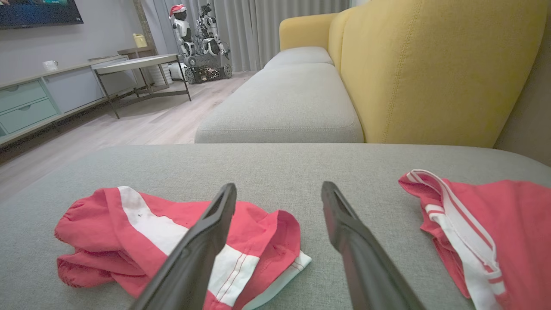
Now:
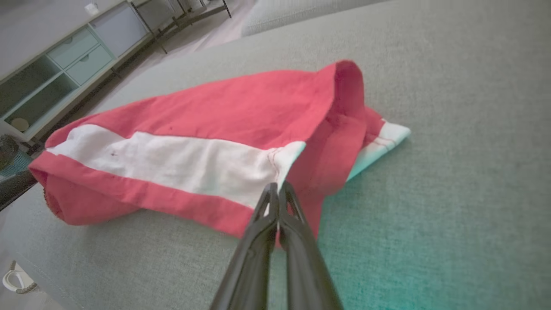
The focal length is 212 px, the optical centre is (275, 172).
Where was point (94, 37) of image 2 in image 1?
[44, 91]
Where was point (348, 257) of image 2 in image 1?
out of view
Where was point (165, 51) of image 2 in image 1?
[117, 116]
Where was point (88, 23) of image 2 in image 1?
[42, 77]
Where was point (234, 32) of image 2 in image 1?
[191, 115]
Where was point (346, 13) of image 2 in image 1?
[269, 152]
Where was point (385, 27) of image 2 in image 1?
[288, 173]
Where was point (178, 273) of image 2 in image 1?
out of view
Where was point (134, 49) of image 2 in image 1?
[85, 108]
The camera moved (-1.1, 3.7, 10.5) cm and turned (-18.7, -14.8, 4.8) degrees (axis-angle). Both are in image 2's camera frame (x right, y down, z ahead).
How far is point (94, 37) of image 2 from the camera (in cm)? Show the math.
In image 1: (44, 91)
Lens distortion: too large to triangulate
Depth by eye ≈ 174.5 cm
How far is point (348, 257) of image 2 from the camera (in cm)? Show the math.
In image 1: out of view, so can't triangulate
Depth by eye ≈ 11.6 cm
